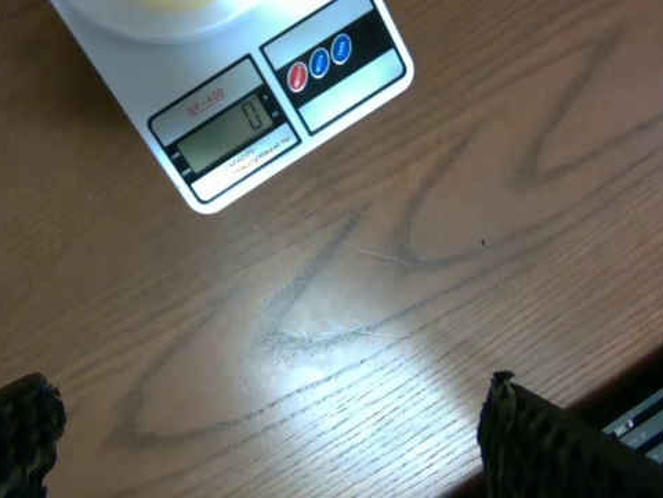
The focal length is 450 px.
the scale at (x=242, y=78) sideways correction (meters; count right as positive)	-0.018
gripper advance to level with the scale (meters)	0.188
tool-frame up/down offset to the scale (meters; use signs: + is down)	-0.048
